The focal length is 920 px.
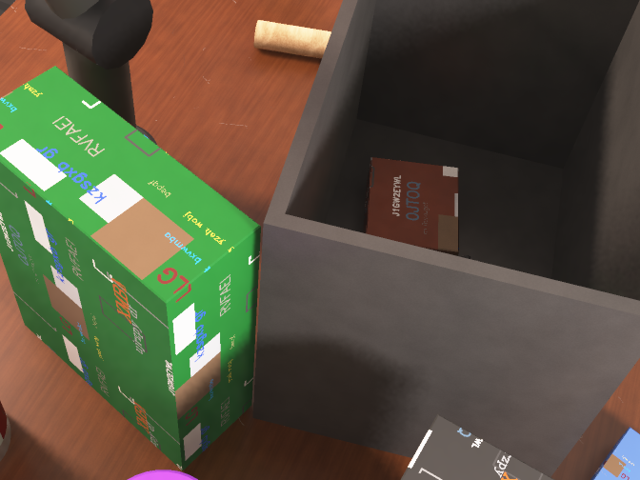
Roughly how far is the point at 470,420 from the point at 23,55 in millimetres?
507

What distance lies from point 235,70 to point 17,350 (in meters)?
0.318

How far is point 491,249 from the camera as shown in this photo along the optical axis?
724 mm

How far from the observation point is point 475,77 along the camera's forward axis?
726mm

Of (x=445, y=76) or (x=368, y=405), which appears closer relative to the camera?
(x=368, y=405)

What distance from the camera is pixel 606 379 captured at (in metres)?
0.487

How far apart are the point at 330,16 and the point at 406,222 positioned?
0.899ft

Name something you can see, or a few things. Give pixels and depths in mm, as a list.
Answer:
- box (413, 204): 706 mm

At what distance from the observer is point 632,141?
554mm

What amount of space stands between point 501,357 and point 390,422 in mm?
118

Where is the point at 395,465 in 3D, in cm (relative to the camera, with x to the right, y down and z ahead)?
(5.1, 15.1, 61.5)

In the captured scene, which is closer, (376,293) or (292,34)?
(376,293)

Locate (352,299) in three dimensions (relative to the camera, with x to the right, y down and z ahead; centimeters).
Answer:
(1.7, 3.1, 48.4)

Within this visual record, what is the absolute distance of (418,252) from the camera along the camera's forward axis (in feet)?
1.466

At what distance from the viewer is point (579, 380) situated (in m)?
0.493

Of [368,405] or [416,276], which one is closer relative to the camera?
[416,276]

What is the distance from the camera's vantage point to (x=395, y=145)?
78.1 centimetres

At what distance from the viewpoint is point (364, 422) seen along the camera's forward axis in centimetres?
59.3
